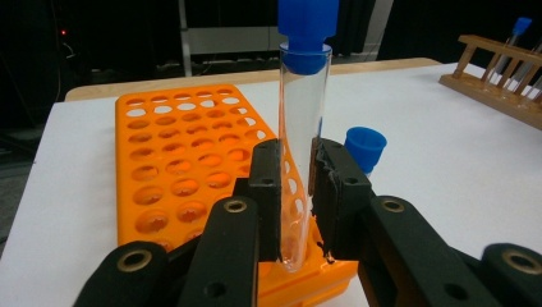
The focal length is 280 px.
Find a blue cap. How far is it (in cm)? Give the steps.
Pixel: (366, 143)
Opposite edges: (346, 140), (379, 156)
Span in the image = sqrt((379 - 346)^2 + (156 - 140)^2) = 37 px
Real span: about 1.5 cm
Distance = focal length * real span / span in the image = 280 * 1.5 / 37 = 11.4 cm
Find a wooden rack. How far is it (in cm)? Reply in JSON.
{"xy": [522, 106], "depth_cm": 42.5}
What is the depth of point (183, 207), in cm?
17.1
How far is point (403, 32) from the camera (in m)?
1.38
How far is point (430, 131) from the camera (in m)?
0.37
